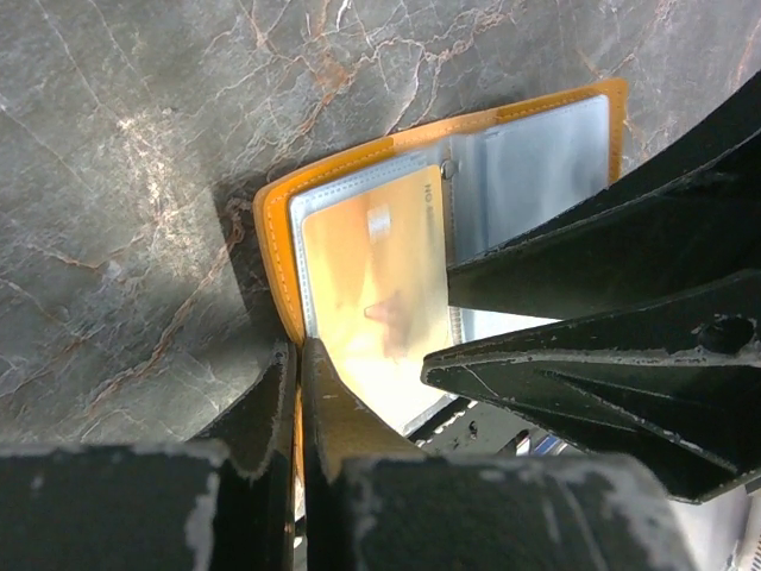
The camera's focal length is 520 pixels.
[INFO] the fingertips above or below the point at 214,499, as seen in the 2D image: Above.
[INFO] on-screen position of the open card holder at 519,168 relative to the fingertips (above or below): Above.
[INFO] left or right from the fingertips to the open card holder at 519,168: Right.
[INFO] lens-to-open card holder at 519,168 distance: 18.1 cm.
